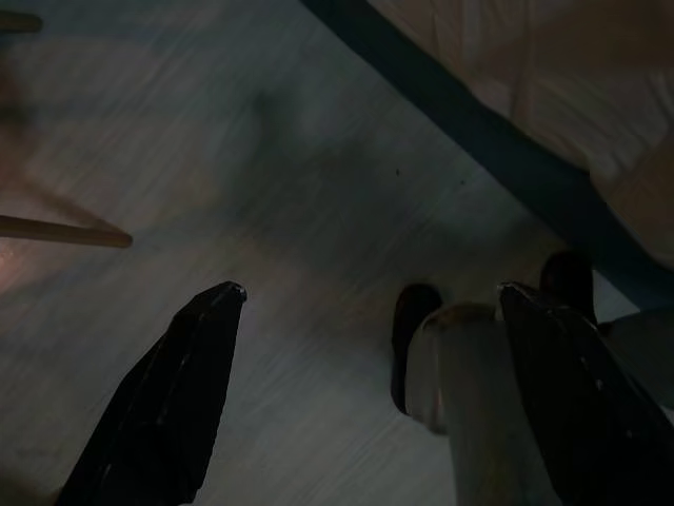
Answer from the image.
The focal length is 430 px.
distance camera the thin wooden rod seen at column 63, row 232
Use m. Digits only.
0.515
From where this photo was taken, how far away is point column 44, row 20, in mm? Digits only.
626
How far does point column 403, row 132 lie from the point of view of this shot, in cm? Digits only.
61.9
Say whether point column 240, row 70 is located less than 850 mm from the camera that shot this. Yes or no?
Yes.
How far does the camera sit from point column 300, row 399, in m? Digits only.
0.644
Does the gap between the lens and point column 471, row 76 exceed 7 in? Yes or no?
Yes.
